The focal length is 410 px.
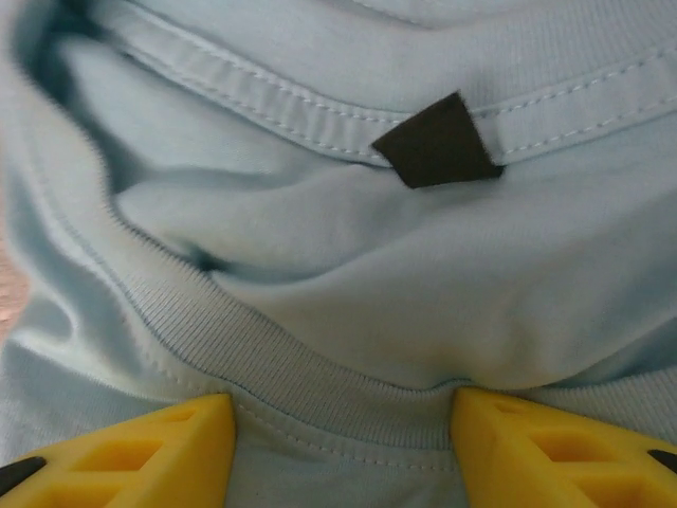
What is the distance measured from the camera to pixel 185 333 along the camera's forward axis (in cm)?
8.9

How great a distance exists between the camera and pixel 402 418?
0.10m

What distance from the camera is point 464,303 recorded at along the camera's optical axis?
84 millimetres

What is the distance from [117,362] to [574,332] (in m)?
0.10

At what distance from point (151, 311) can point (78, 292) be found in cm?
2.1

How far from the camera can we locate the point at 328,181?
3.54 inches

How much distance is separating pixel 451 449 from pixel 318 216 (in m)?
0.06

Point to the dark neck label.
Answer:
[440,143]

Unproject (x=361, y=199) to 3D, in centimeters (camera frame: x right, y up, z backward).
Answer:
(0.5, 1.2, -8.9)

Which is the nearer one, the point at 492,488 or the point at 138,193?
the point at 492,488

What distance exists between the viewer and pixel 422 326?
87 mm

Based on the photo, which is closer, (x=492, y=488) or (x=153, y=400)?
(x=492, y=488)

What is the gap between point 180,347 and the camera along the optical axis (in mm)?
89

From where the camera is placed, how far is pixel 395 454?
9.4 cm

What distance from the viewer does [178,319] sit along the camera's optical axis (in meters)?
0.09

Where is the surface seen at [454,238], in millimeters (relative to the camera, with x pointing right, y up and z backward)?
(23, 3, -83)

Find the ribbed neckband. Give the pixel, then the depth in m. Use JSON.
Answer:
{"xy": [317, 370], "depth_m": 0.093}
